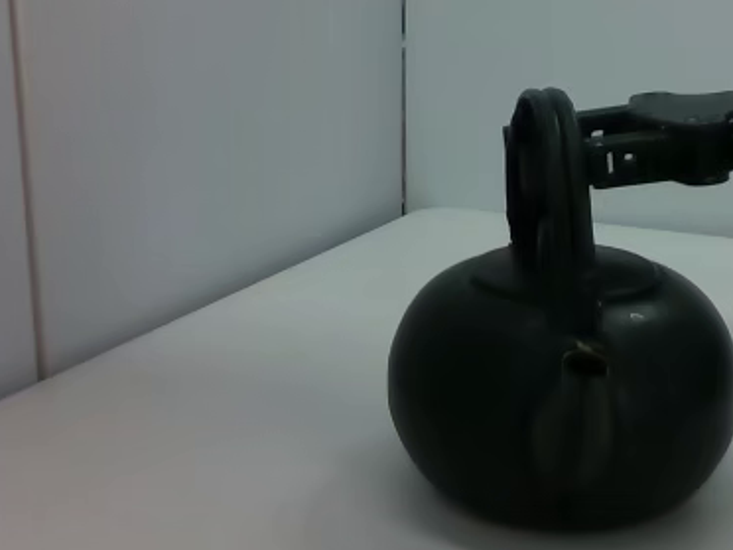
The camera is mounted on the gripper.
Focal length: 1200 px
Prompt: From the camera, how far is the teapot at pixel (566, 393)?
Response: 401 millimetres

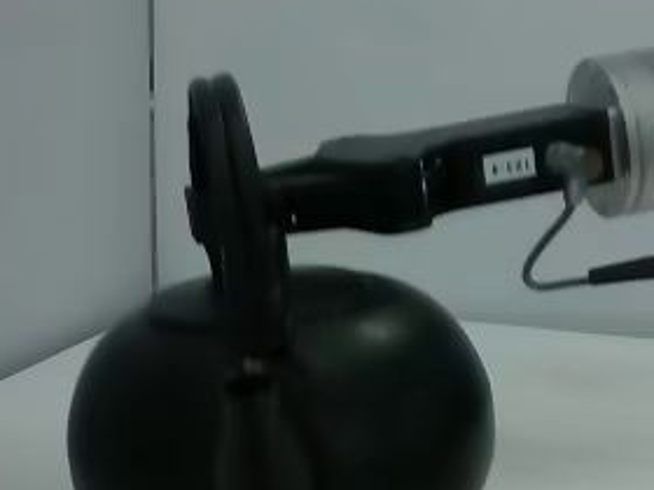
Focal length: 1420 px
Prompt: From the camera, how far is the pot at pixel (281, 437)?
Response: 377 millimetres

